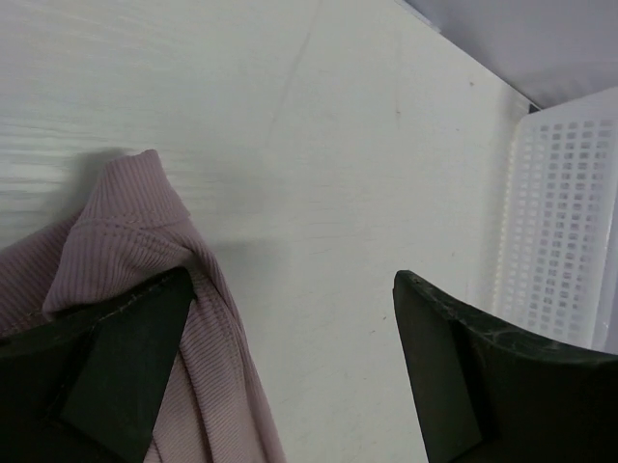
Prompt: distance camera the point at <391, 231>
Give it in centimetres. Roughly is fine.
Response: 26

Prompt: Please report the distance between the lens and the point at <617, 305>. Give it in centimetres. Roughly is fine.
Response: 56

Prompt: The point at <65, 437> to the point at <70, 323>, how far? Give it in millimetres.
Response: 25

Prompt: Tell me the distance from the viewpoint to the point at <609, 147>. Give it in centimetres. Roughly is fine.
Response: 37

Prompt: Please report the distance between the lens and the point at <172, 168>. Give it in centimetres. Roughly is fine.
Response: 14

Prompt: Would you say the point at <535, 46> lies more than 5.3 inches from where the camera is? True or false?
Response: true

